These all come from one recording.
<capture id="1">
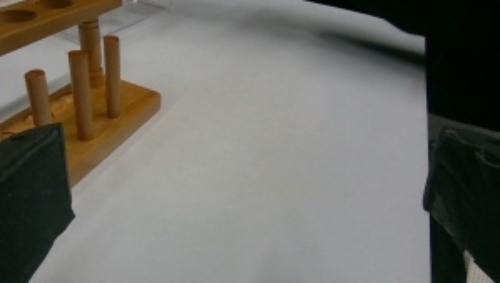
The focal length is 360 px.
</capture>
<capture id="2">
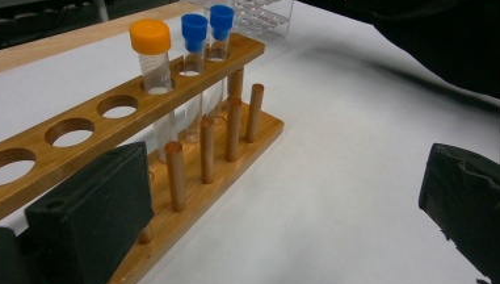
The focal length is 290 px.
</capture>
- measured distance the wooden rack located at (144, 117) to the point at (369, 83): 32cm.
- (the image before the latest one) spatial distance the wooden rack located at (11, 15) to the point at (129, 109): 9cm.
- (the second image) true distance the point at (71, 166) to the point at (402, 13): 37cm.
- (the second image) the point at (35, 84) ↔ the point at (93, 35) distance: 18cm.
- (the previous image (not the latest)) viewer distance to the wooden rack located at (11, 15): 19cm.
